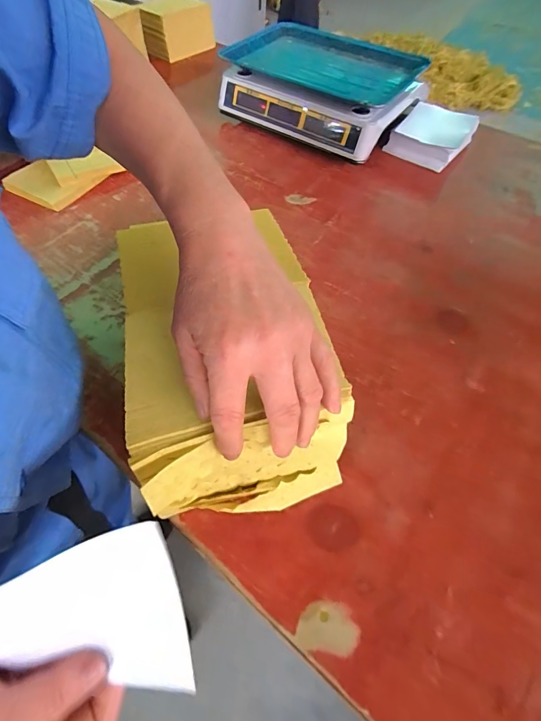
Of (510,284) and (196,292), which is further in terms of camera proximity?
(510,284)

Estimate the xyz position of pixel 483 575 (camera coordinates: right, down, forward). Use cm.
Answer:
(16.5, 16.3, 33.6)

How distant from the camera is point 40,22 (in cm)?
20.0

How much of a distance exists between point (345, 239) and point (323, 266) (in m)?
0.071

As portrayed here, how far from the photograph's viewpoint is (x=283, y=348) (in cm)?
22.6

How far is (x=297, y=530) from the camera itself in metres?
0.343

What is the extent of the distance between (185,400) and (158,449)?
37mm

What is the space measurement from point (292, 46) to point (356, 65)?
0.425ft

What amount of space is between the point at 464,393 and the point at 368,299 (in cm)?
14.9

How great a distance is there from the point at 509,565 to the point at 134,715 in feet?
3.520

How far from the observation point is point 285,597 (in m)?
0.319

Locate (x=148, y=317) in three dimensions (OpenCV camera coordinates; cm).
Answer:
(-10.2, -3.8, 29.5)

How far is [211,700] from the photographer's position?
39.38 inches

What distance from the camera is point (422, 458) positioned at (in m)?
0.376

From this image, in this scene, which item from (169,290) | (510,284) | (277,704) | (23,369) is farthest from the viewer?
(277,704)

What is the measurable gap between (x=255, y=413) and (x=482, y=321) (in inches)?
13.69

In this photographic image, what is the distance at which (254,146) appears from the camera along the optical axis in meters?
0.636

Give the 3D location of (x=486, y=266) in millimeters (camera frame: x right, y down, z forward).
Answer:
(301, -138, 528)

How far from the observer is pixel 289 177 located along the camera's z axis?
58.9 centimetres

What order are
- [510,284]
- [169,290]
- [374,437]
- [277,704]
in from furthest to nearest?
[277,704] > [510,284] > [374,437] > [169,290]

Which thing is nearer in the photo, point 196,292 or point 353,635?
point 196,292

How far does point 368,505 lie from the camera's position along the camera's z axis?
0.354 m
